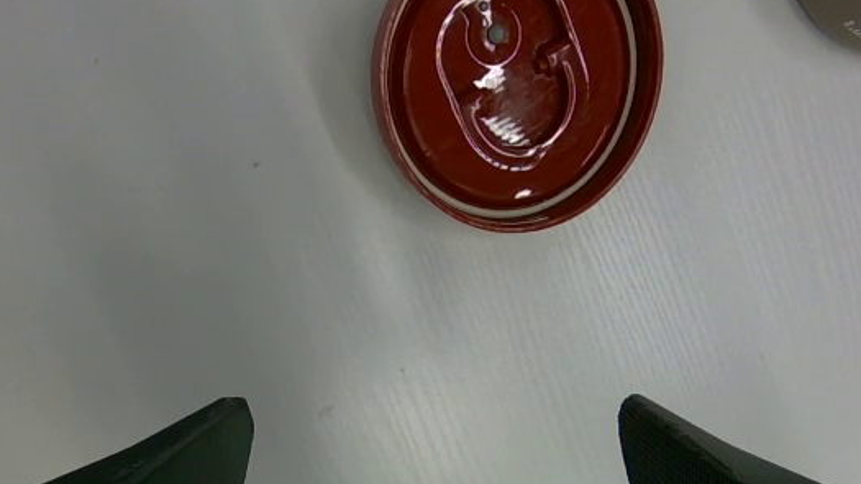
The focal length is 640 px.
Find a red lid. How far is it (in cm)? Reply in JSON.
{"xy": [520, 51], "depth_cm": 24.8}
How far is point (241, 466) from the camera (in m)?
0.144
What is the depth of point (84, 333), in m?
0.257
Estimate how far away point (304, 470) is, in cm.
28.1
